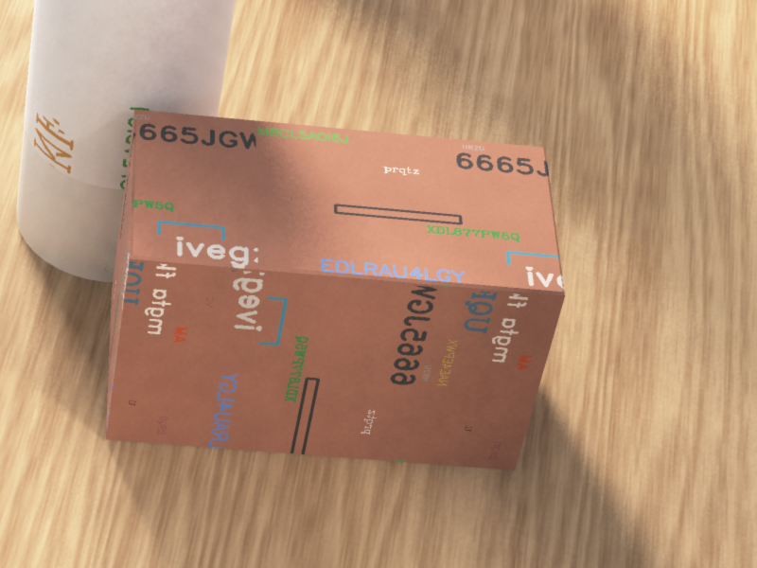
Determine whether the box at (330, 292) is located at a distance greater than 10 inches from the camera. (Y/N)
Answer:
Y.
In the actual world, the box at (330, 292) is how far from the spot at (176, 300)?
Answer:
Approximately 1.7 inches.
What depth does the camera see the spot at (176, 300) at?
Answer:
Approximately 30.1 inches.
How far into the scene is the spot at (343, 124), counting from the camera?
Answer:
Approximately 36.5 inches.
